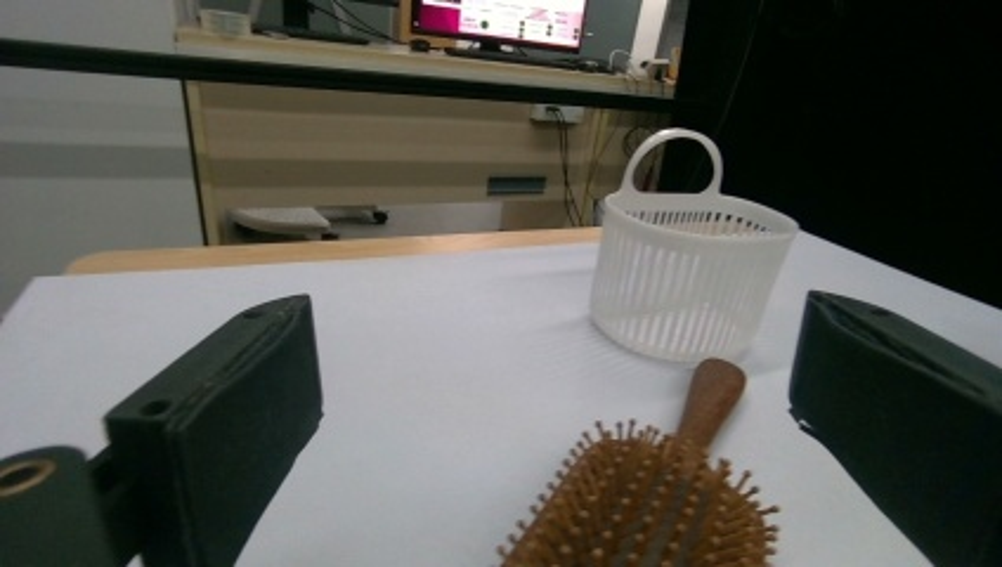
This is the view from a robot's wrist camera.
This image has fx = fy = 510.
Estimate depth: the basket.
30.5cm from the camera.
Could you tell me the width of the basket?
I'd estimate 11.9cm.
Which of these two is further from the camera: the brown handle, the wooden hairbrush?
My answer is the brown handle.
